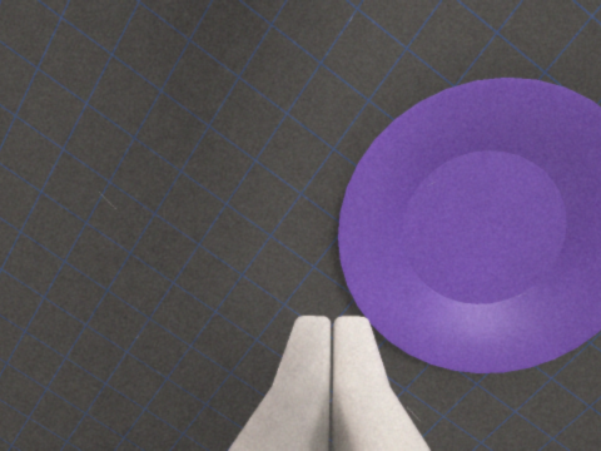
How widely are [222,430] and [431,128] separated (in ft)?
0.704

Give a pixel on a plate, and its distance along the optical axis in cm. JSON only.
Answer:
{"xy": [497, 226], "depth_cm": 19.4}

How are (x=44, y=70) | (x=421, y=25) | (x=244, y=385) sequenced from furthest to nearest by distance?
(x=244, y=385)
(x=44, y=70)
(x=421, y=25)

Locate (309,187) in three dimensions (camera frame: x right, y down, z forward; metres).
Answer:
(0.005, -0.019, 0.209)

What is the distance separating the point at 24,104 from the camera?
0.223 m

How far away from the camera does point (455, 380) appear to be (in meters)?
0.224

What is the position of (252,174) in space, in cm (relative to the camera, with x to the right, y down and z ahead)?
(-2.4, -2.6, 21.2)

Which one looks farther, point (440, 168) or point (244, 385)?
point (244, 385)

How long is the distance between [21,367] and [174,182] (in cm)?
16.0

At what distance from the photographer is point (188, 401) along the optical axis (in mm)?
257

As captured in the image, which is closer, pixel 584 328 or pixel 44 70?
pixel 584 328

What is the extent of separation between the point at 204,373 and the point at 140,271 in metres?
0.071

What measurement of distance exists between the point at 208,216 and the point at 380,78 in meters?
0.111

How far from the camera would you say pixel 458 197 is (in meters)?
0.194

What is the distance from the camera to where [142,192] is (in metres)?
0.225

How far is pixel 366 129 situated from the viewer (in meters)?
0.197

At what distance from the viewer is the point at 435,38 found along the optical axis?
0.594 ft

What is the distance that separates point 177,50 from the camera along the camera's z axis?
20.2cm
